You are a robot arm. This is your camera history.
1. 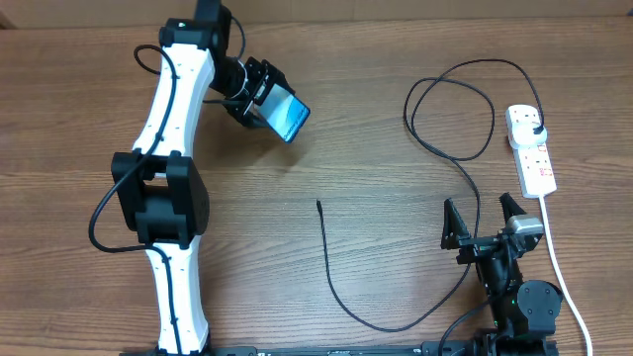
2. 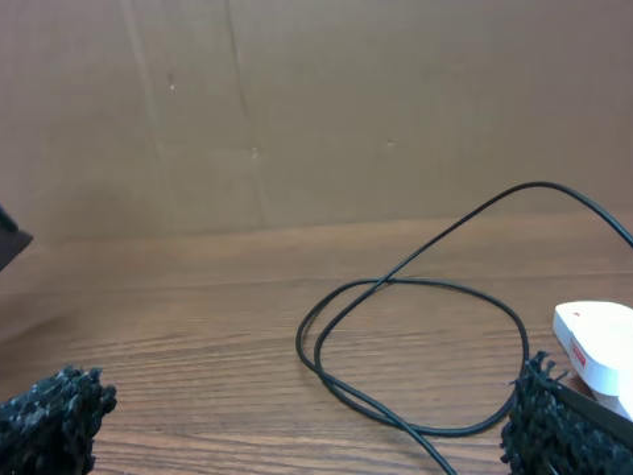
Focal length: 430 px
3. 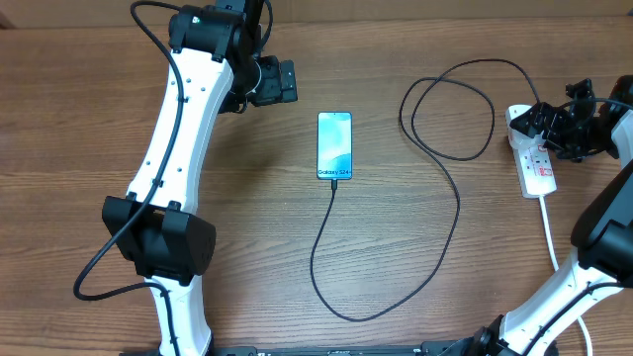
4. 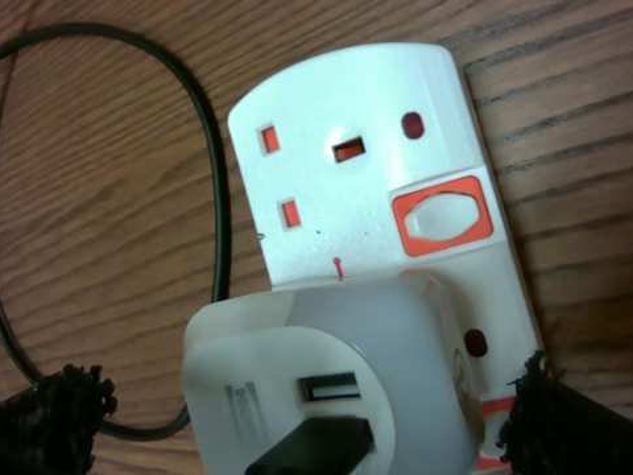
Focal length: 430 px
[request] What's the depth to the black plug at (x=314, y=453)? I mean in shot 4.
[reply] 7.1 cm
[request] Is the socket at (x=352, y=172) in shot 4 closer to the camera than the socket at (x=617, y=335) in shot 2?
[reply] yes
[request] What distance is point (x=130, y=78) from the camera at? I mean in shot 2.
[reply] 59.5 cm
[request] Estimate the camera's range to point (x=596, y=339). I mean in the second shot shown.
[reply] 28.8 cm
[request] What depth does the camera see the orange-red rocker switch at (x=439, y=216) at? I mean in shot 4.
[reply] 10.5 cm
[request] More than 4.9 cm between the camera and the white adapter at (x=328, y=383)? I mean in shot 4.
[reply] yes
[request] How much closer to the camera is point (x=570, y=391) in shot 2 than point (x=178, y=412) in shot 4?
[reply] 10.6 cm
